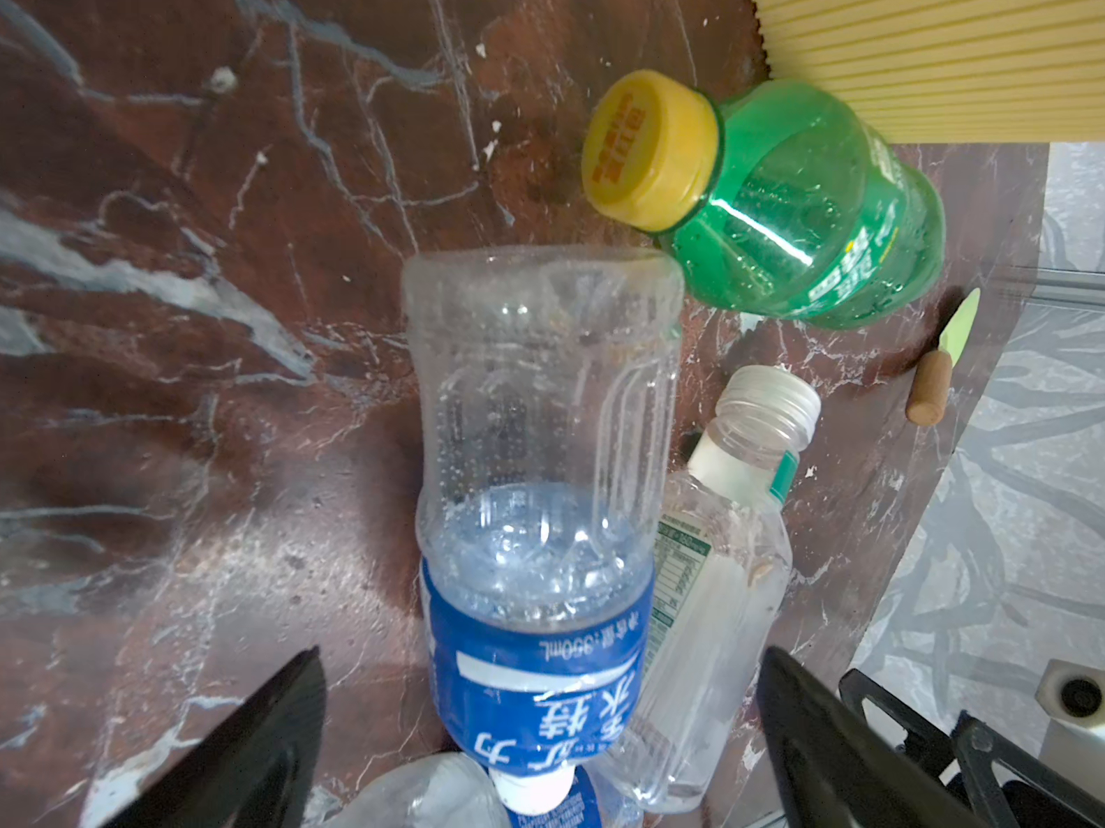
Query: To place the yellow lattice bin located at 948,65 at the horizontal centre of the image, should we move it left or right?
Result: left
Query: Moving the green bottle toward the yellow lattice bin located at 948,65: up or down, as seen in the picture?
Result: up
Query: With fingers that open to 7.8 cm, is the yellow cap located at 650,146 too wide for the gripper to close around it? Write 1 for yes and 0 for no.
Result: 0
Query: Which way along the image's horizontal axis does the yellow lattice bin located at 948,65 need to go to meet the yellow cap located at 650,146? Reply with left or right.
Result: left
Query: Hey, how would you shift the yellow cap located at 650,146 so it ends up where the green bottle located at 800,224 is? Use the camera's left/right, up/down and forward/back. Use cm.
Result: right 4.5, down 0.8, forward 2.2
